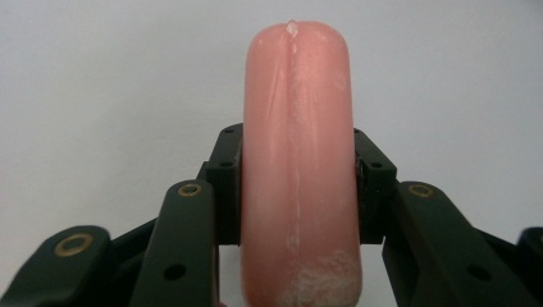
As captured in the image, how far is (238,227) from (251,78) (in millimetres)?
47

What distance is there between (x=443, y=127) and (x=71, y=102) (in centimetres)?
21.5

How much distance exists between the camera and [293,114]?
8.2cm

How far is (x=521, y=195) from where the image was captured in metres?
0.161

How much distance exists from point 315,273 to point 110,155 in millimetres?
126

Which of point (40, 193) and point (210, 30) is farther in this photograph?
point (210, 30)

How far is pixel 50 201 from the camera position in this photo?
138mm

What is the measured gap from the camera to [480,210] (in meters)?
0.157

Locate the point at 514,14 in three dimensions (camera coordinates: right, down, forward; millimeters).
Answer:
(169, -97, 192)

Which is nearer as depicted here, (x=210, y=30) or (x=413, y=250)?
(x=413, y=250)

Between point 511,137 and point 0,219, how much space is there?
0.285m

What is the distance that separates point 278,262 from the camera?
7.3 cm

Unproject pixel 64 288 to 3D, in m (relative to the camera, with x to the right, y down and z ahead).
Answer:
(-0.036, 0.024, 0.048)

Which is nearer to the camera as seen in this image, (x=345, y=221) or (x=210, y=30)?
(x=345, y=221)

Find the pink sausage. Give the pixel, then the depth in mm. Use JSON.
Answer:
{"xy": [297, 159], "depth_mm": 79}

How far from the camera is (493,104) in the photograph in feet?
0.573

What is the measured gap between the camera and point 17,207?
136 millimetres

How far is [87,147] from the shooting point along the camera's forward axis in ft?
0.480
